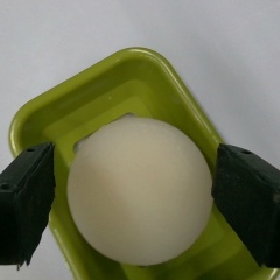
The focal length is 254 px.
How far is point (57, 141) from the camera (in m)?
0.153
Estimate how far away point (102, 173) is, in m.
0.114
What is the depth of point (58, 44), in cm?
17.5
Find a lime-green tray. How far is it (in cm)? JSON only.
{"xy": [107, 88], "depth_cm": 14.5}
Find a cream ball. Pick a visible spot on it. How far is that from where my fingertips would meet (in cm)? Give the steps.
Where the fingertips would meet: pixel (129, 159), depth: about 11.2 cm
Cream ball: pixel (137, 190), depth: about 11.1 cm
Forward = object depth - fingertip depth = 11.1 - 11.2 = -0.1 cm
Right of the fingertips: about 0.3 cm
Down from the fingertips: about 1.4 cm
Distance = sqrt(forward^2 + right^2 + down^2) = sqrt((-0.1)^2 + 0.3^2 + 1.4^2) = 1.4 cm
